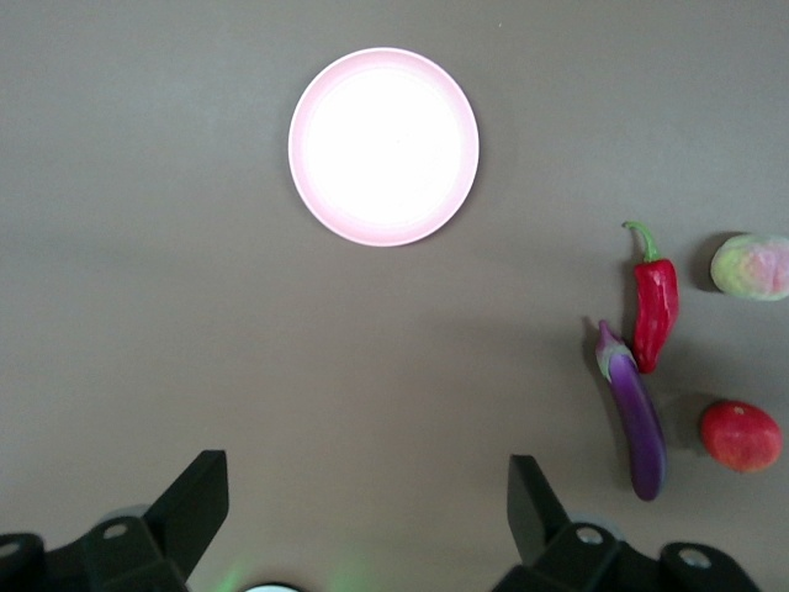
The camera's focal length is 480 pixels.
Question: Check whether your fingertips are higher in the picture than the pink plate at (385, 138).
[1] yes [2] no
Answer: [2] no

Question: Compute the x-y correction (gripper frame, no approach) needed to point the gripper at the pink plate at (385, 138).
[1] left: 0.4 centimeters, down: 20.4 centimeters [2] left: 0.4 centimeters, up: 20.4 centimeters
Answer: [2] left: 0.4 centimeters, up: 20.4 centimeters

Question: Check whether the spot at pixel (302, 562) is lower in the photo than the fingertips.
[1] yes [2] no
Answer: [1] yes

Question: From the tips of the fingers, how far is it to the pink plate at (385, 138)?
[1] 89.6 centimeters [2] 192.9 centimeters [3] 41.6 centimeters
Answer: [3] 41.6 centimeters

